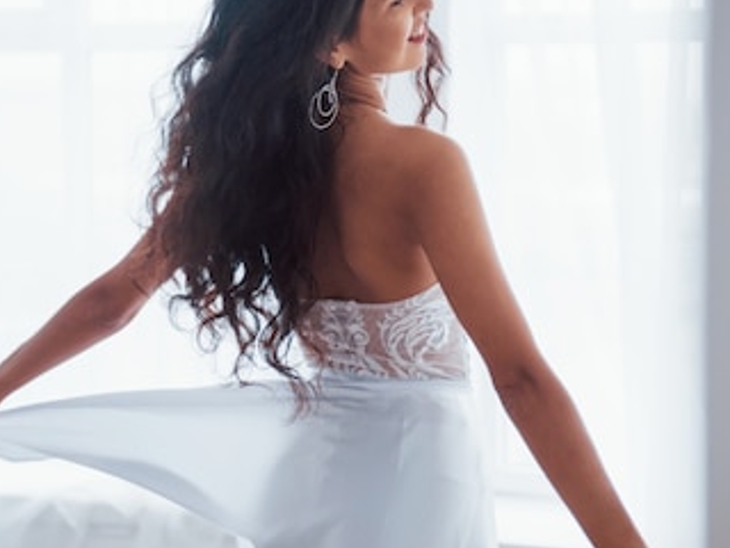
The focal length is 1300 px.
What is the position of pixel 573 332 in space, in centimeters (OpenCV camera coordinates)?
(51, 14, 315)

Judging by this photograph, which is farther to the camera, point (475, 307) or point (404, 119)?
point (404, 119)

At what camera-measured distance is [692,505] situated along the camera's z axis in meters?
2.99

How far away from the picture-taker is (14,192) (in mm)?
3740

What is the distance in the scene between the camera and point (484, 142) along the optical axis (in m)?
3.18

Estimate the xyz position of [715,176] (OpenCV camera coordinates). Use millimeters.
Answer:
(800, -221, 2941)

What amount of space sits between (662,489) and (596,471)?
1699 millimetres

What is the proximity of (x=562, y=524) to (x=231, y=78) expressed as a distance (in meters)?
1.99

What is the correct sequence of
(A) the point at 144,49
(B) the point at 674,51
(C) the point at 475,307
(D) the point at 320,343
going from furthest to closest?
(A) the point at 144,49 > (B) the point at 674,51 > (D) the point at 320,343 > (C) the point at 475,307

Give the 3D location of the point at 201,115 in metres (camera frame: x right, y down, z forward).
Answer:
(-0.21, -0.21, 1.69)

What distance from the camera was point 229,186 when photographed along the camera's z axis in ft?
5.40

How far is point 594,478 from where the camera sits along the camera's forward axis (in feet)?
4.51

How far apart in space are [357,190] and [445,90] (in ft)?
5.58

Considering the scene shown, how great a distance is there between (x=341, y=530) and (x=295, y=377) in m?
0.23

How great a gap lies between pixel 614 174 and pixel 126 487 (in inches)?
63.7

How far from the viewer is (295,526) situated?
1.63m

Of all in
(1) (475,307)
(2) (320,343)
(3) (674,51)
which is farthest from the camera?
(3) (674,51)

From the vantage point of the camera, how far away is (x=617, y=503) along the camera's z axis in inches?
53.7

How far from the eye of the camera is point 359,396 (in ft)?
5.49

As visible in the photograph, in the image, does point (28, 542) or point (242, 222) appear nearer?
point (242, 222)

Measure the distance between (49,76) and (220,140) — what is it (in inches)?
86.6

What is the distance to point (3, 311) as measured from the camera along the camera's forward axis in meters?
3.76
